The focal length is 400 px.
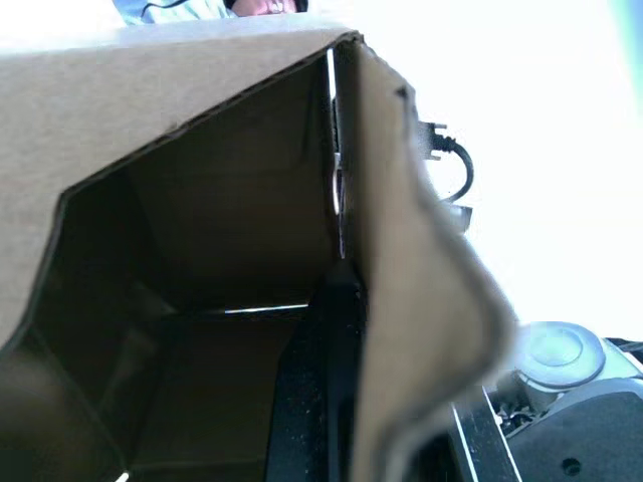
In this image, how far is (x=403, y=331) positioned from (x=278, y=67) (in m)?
0.043

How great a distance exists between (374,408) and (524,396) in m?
0.278

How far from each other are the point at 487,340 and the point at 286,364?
0.111ft

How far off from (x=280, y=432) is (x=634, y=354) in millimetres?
325

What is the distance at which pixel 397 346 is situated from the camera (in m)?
0.063

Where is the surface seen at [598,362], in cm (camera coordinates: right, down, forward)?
(19.4, 8.6, 27.3)

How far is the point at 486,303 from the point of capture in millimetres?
44

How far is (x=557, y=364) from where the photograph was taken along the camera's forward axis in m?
0.283

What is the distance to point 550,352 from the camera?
0.292m

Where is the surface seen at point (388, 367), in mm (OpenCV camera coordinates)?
(11, 20, 63)

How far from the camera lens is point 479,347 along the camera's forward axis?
4.3 centimetres

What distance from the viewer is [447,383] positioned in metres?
0.048

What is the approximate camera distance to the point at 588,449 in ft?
0.743

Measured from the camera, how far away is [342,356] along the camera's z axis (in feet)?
0.216

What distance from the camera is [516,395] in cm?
29.1

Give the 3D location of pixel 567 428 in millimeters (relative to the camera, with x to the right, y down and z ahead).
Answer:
(153, 117, 242)
